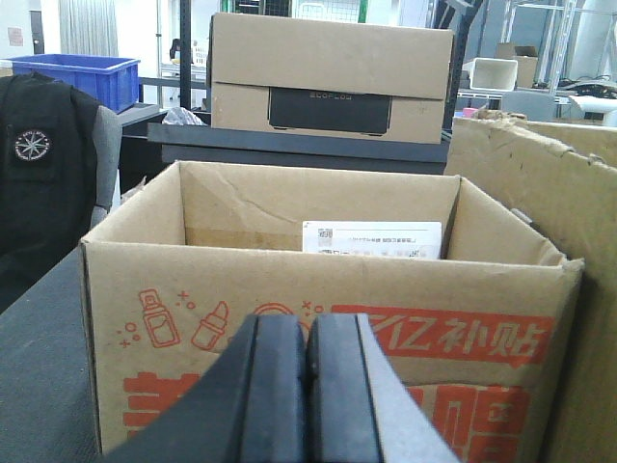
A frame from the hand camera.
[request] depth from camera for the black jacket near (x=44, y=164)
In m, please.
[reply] 1.147 m
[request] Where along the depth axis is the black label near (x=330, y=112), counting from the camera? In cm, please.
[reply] 105.2 cm
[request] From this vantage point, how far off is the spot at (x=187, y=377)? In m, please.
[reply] 0.221 m
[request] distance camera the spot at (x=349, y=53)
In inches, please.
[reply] 38.8 in
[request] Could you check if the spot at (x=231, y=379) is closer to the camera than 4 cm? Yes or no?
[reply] no
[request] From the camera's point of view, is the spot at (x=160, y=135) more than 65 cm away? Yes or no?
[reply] yes
